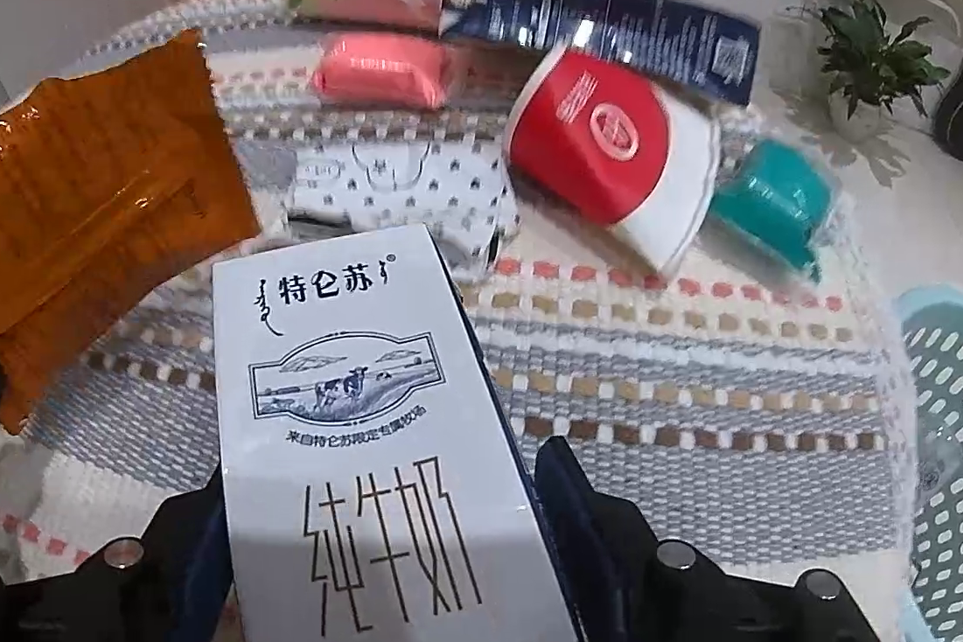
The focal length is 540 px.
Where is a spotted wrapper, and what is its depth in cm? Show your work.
Location: (406, 182)
Edges: (286, 210), (517, 204)
Size in the image = √((517 - 286)² + (210 - 204)²) = 231 px
Real size ≈ 8.6 cm
Depth = focal length · real size / size in the image = 540 · 8.6 / 231 = 20.1 cm
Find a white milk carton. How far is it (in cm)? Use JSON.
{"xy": [397, 519], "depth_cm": 8.6}
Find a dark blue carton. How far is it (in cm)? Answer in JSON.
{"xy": [607, 16], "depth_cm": 17.7}
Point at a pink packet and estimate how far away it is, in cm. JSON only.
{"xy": [388, 68], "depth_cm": 21.7}
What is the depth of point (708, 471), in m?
0.133
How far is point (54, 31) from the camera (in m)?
1.337
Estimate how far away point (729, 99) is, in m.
0.173
